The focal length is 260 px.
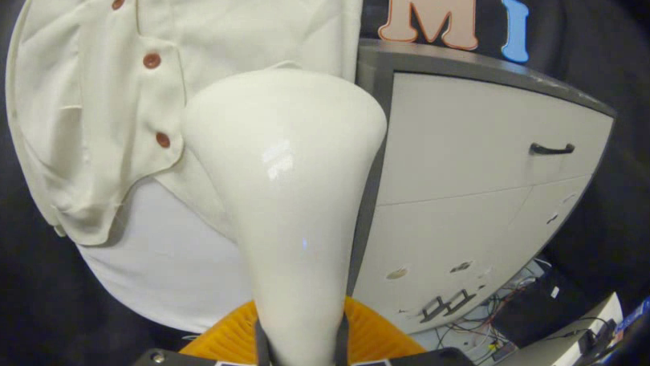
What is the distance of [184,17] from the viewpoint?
12.4cm

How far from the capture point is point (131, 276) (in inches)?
9.13

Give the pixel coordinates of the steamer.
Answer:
(290, 212)

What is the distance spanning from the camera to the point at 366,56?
0.165 m

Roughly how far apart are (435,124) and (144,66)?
0.765 ft

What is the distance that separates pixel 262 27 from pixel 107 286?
0.400 m

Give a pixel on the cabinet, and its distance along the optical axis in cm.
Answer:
[479,172], 22.8 cm

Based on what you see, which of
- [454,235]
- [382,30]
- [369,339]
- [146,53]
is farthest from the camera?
[382,30]

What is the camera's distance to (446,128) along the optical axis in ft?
0.633

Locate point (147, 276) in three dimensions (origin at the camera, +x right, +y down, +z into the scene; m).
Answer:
(-0.212, 0.129, 0.236)

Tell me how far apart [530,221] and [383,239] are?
0.281 m

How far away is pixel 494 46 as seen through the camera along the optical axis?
0.544m

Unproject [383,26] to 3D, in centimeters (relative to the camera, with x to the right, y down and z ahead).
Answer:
(14.7, -42.8, 49.5)

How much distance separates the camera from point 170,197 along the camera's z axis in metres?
0.196

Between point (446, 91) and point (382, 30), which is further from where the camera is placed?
point (382, 30)

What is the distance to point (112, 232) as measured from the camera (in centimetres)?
20.0

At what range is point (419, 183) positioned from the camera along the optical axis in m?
0.229

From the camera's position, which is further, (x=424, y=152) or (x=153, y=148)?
(x=424, y=152)

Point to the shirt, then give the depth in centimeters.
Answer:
(174, 51), 13.7 centimeters

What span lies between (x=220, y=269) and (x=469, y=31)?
0.837 metres
